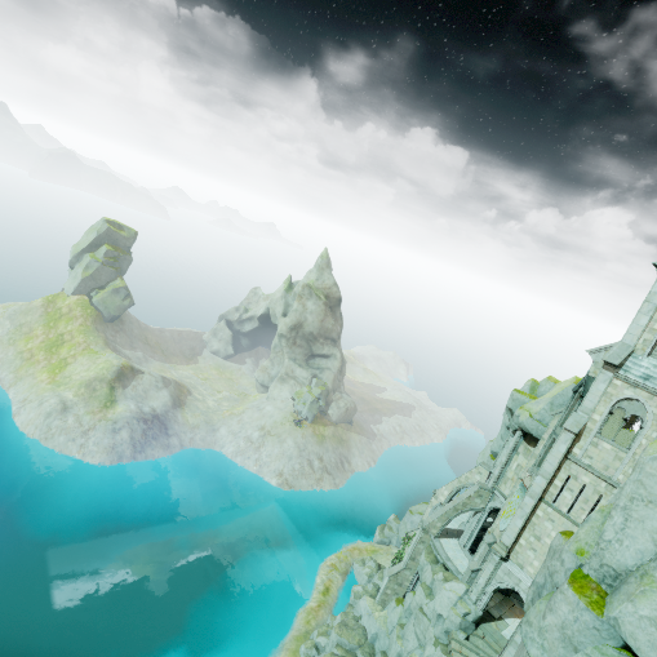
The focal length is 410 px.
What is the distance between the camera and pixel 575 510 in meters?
26.1

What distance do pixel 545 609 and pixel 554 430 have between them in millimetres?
20601

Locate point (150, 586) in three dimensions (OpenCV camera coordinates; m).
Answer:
(-21.00, 30.50, 46.64)

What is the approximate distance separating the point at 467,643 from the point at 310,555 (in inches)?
1065

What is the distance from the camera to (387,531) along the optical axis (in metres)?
56.0

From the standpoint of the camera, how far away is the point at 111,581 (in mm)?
45452

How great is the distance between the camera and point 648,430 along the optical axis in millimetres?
23943

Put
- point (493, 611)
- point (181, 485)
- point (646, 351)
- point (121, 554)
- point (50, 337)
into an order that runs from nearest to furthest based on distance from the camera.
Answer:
1. point (646, 351)
2. point (493, 611)
3. point (121, 554)
4. point (181, 485)
5. point (50, 337)

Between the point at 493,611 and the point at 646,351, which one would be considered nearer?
the point at 646,351

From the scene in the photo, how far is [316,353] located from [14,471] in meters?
49.0

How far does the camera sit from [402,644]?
1339 inches

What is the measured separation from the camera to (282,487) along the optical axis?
201 ft

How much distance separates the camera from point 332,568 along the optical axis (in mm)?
49097

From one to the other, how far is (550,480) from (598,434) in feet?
14.2

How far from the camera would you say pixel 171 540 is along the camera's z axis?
167 feet

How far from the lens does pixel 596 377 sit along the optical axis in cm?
2609

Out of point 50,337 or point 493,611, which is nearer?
point 493,611

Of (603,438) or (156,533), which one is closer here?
(603,438)

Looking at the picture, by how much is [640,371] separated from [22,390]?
240 ft

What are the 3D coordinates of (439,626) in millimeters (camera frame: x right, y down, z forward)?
(8307, 22511, 30069)

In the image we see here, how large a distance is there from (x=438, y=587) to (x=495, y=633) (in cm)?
504

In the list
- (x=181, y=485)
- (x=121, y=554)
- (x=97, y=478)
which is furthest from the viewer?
(x=181, y=485)

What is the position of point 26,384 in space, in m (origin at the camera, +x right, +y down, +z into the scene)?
(-45.49, 8.56, 60.89)
